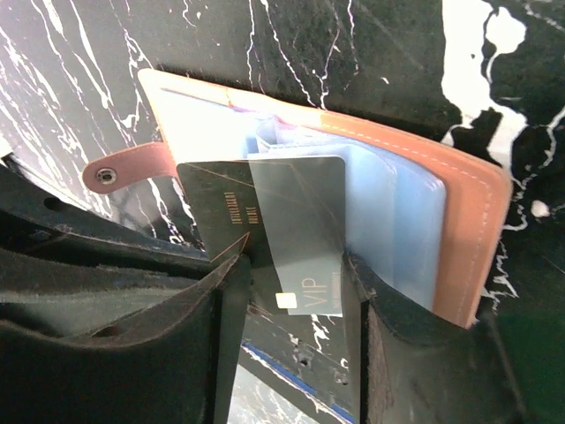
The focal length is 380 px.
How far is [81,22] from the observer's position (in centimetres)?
19.7

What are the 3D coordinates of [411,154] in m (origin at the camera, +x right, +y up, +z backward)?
(0.035, 0.016, -0.102)

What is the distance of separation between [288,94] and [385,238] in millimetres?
57

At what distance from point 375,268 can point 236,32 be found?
0.306 feet

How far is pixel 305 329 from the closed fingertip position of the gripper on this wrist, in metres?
0.093

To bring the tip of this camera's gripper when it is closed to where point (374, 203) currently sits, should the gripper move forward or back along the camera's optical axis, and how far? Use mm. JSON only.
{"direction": "back", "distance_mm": 31}

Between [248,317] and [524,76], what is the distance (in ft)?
0.815

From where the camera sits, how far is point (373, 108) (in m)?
0.108

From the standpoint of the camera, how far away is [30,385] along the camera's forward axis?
3.9cm

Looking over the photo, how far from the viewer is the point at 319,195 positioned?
129mm

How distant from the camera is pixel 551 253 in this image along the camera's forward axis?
3.71 inches

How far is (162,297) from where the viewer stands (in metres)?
0.147

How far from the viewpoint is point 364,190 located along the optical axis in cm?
11.8

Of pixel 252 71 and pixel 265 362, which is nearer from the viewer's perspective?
pixel 252 71

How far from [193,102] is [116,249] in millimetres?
65

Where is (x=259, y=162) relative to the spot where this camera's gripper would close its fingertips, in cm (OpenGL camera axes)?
(-1.2, 3.6, 1.8)

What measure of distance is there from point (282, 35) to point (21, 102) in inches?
13.41

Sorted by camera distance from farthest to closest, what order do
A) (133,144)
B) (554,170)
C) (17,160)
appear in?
1. (17,160)
2. (133,144)
3. (554,170)

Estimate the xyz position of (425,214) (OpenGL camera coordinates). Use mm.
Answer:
(41, -1, -106)

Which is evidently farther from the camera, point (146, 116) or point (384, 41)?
point (146, 116)

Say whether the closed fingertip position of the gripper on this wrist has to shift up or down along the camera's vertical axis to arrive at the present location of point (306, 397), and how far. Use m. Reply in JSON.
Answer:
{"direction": "down", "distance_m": 0.126}

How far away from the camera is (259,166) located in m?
0.132

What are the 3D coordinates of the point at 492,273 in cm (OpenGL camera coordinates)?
(6.4, -1.9, -11.1)

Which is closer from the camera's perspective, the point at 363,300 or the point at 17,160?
the point at 363,300

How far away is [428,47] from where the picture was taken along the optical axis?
88 mm

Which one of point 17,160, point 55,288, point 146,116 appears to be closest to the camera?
point 55,288

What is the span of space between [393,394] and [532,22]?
74 millimetres
